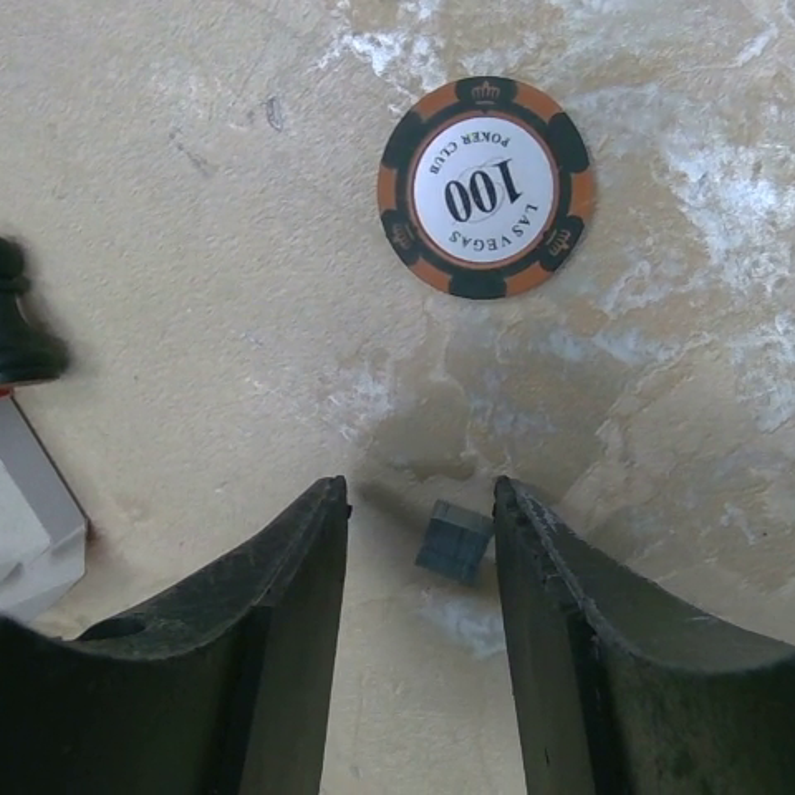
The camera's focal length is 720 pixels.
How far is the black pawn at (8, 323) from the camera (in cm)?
15.8
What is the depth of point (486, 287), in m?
0.137
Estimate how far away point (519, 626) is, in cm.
11.1
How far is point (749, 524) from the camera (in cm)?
14.3
